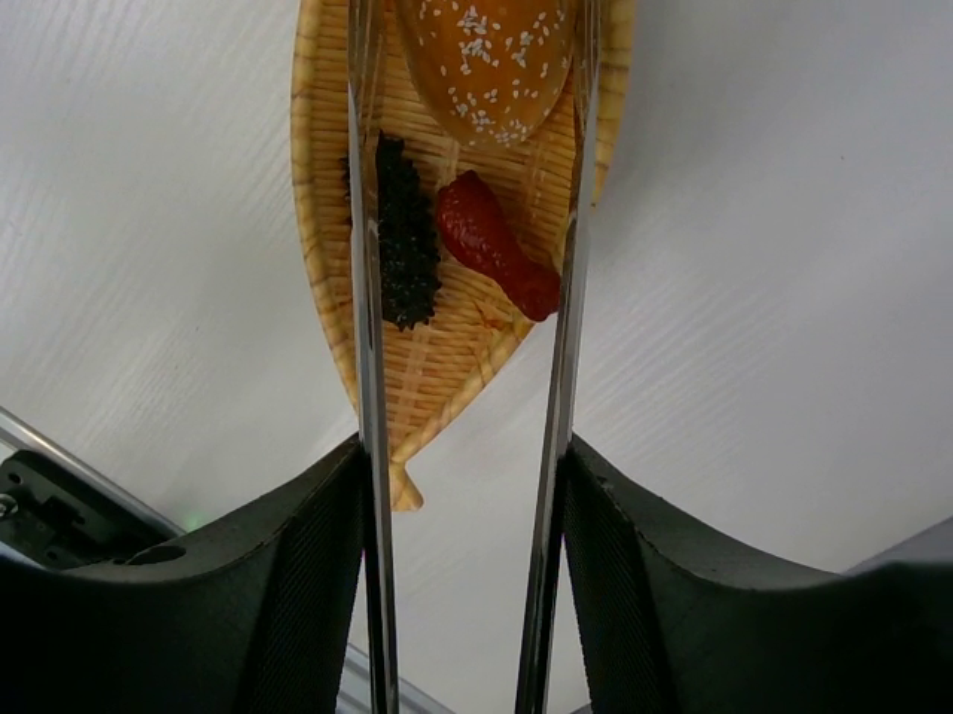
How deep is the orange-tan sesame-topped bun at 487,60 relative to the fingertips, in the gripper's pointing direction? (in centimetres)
8.9
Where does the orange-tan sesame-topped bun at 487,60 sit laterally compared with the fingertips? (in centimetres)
right: 0.7
